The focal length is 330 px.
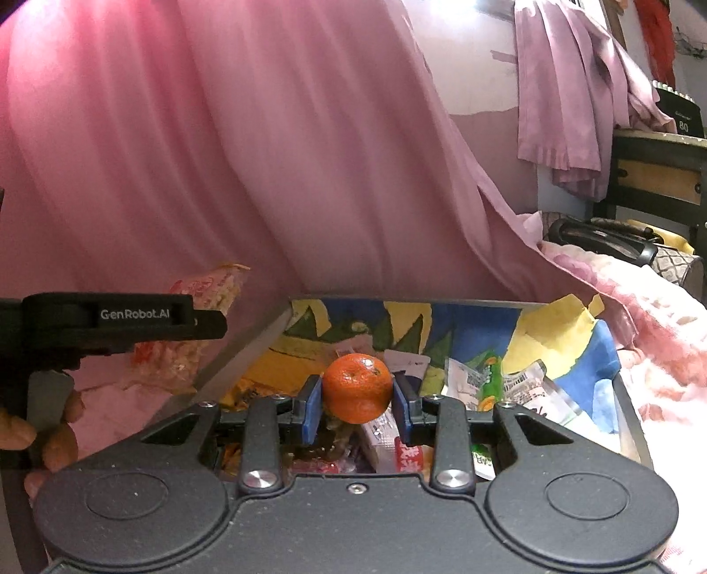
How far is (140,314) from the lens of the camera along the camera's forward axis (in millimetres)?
121

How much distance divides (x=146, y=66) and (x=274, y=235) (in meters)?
0.31

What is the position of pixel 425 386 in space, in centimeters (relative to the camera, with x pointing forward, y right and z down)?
(27.9, 6.0, 7.1)

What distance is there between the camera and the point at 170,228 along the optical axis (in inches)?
14.25

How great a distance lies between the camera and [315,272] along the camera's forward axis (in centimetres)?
40.6

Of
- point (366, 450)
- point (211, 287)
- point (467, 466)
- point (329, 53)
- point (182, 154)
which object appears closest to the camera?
point (467, 466)

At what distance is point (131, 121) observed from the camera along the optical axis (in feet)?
0.97

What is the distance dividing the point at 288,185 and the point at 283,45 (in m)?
0.17

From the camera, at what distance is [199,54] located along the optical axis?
259 mm

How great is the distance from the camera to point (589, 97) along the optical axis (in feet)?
1.45

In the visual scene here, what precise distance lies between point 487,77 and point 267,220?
50.3 cm

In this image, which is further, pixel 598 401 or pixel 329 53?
pixel 329 53

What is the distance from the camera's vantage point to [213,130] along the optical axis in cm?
34.8

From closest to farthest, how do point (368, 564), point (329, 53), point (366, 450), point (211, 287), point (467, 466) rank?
1. point (368, 564)
2. point (467, 466)
3. point (366, 450)
4. point (211, 287)
5. point (329, 53)

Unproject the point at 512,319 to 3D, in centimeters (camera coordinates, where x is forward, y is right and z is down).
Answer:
(32.5, 16.6, 1.6)

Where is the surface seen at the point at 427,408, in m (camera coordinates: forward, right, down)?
(0.100, 0.022, 0.033)

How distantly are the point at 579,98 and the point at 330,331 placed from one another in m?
0.64

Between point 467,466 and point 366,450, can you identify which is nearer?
point 467,466

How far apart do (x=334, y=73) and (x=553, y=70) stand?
1.581 feet

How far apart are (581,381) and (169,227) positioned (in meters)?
0.48

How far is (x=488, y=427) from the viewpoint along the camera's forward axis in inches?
3.39

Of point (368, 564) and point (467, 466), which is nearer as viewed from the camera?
point (368, 564)

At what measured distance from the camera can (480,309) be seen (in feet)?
1.11
